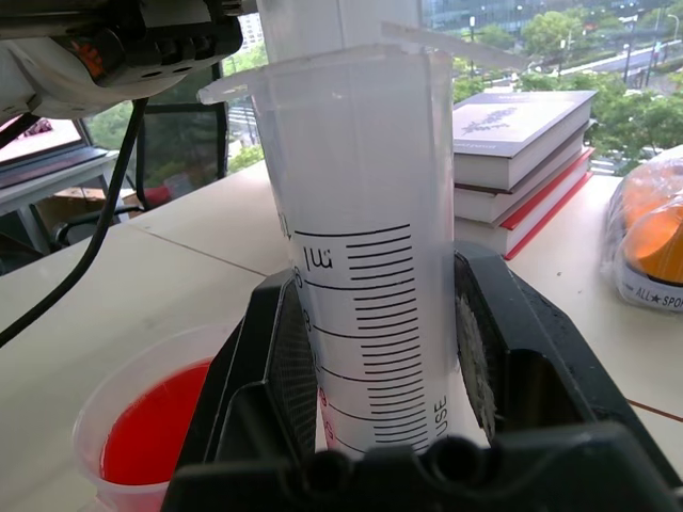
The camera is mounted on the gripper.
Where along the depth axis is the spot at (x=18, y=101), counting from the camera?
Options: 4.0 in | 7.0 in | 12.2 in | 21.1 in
7.0 in
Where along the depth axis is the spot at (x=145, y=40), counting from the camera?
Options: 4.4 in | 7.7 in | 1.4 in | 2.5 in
4.4 in
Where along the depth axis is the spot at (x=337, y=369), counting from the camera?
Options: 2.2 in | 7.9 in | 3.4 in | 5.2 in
3.4 in
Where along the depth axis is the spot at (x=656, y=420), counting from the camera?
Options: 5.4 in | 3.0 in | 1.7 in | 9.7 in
9.7 in
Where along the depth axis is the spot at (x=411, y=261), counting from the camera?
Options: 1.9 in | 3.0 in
3.0 in
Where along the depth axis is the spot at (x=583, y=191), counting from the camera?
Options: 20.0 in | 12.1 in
20.0 in
